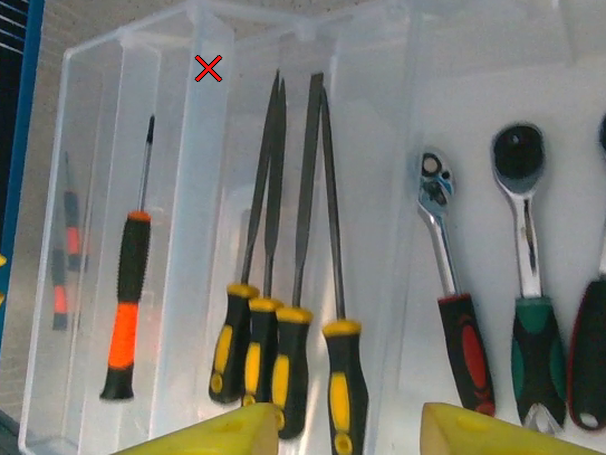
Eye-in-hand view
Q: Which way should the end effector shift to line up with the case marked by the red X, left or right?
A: Left.
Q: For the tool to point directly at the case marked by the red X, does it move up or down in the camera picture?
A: Up.
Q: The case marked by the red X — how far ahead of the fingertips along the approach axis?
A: 5.5 inches.
